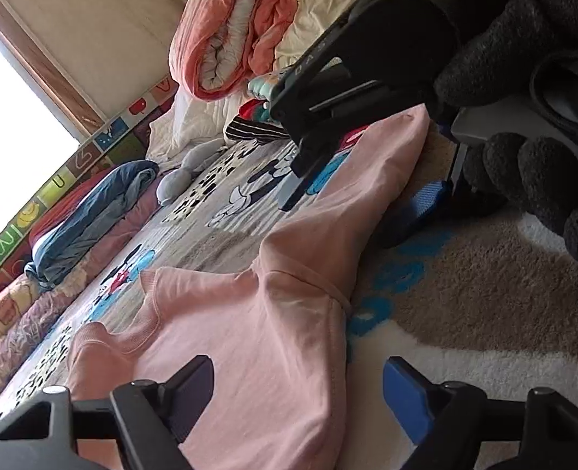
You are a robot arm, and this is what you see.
* **the soft pink sweatshirt at (251,333) observed depth:** 0.257m
* **camera range to pixel (326,468):** 0.137m
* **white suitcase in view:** no
